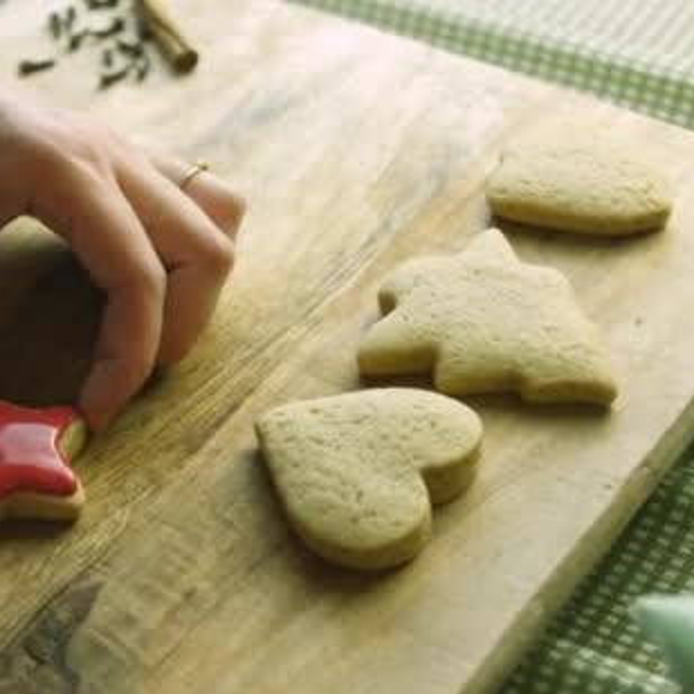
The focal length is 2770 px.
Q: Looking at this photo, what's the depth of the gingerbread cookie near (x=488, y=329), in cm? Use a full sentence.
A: The camera sees the gingerbread cookie near (x=488, y=329) at a depth of 75.8 cm.
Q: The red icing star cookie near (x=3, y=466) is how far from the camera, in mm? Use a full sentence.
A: The red icing star cookie near (x=3, y=466) lies at roughly 739 mm from the camera.
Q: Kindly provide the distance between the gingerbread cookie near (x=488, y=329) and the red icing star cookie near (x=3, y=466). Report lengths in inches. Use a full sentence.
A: Going straight from the gingerbread cookie near (x=488, y=329) to the red icing star cookie near (x=3, y=466) covers 5.5 in.
